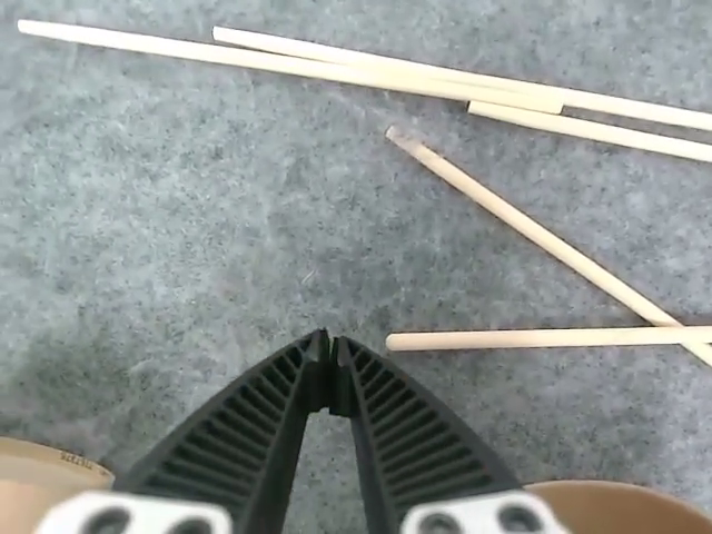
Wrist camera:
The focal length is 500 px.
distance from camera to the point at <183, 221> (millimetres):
174
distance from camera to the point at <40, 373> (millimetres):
163
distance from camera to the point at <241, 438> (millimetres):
90
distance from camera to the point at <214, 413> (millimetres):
96
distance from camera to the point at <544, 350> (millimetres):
171
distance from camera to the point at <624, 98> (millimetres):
188
